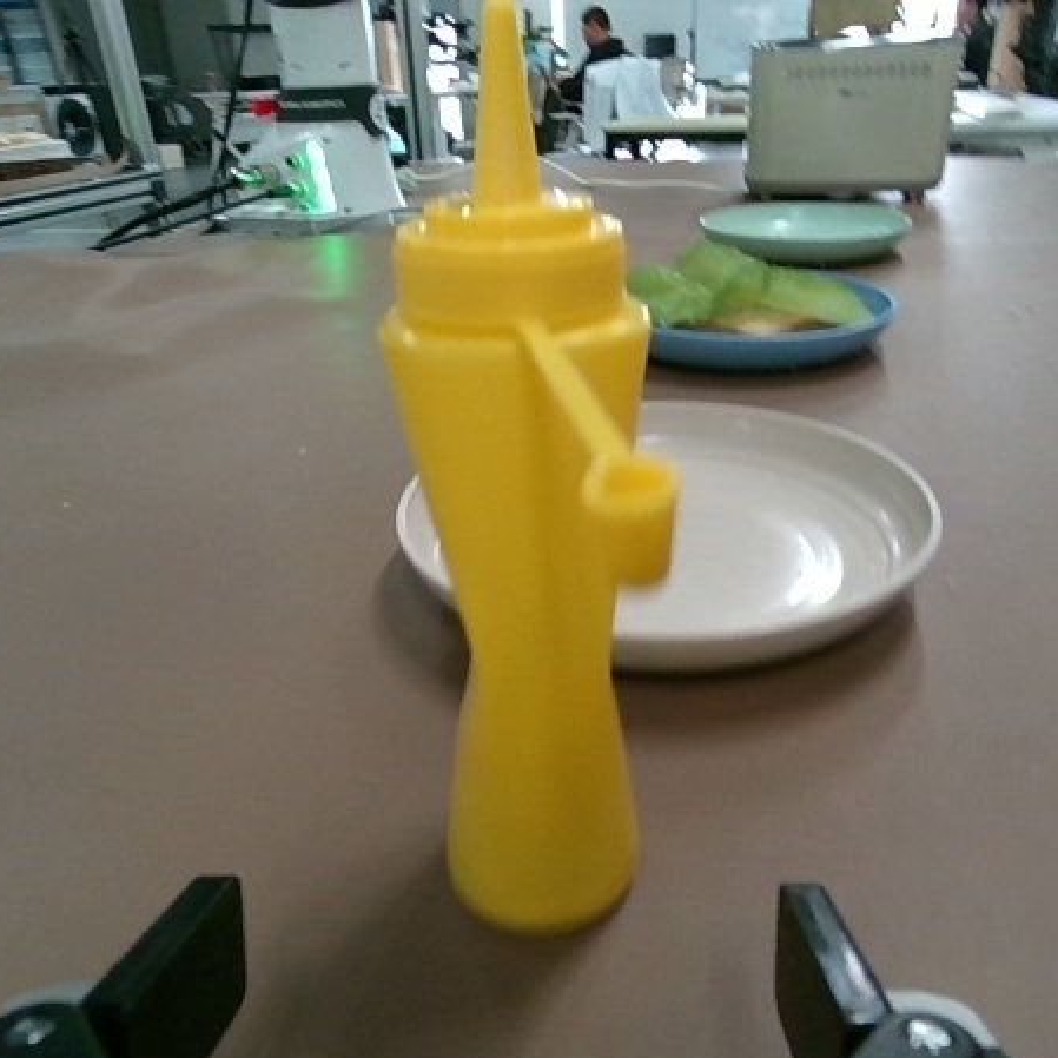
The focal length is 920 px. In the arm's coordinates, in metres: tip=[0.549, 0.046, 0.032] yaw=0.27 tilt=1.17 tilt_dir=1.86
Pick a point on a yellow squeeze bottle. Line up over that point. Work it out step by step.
Yellow squeeze bottle: pixel (512, 335)
Spot straight below the gripper: (533, 1027)
Gap right in the image: about 0.006 m (as if seen from straight overhead; perspective puts the point's pixel left of the landing spot)
Gap up in the image: about 0.021 m
Image right, in the arm's axes = (cos(yaw), sin(yaw)) = (cos(0.27), sin(0.27)) = (0.964, 0.267)
Image up, in the arm's axes = (-sin(yaw), cos(yaw)) = (-0.267, 0.964)
Move = gap right * image right + gap up * image up = 0.006 * (0.964, 0.267) + 0.021 * (-0.267, 0.964) = (0.000, 0.022) m
Target = tip + move = (0.549, 0.046) + (0.000, 0.022) = (0.549, 0.068) m
Distance to move = sqrt(0.000^2 + 0.022^2) = 0.022 m
Lined up to begin with (within 0.02 m)? 0.022 >= 0.02, so no
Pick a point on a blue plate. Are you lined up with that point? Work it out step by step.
Blue plate: pixel (675, 347)
Spot straight below the gripper: (533, 1027)
Gap right in the image: about 0.074 m
Gap up in the image: about 0.425 m
Image right, in the arm's axes = (cos(yaw), sin(yaw)) = (cos(0.27), sin(0.27)) = (0.964, 0.267)
Image up, in the arm's axes = (-sin(yaw), cos(yaw)) = (-0.267, 0.964)
Move = gap right * image right + gap up * image up = 0.074 * (0.964, 0.267) + 0.425 * (-0.267, 0.964) = (-0.042, 0.429) m
Target = tip + move = (0.549, 0.046) + (-0.042, 0.429) = (0.507, 0.475) m
Distance to move = sqrt((-0.042)^2 + 0.429^2) = 0.431 m
Lined up (within 0.02 m)? 0.431 >= 0.02, so no
